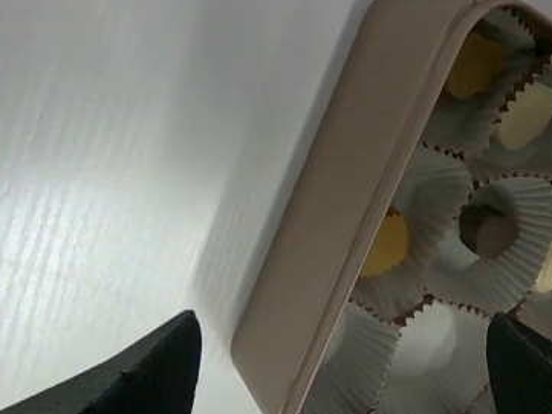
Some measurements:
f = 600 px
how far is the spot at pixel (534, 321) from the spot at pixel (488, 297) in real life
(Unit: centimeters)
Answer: 4.0 cm
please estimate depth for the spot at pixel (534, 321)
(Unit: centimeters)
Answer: 29.9 cm
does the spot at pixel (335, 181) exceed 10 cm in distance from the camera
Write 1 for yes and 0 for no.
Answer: 1
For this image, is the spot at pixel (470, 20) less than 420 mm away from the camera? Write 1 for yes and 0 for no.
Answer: 1
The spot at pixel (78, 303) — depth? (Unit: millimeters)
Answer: 231 mm
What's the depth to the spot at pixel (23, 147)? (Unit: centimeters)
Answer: 20.7 cm
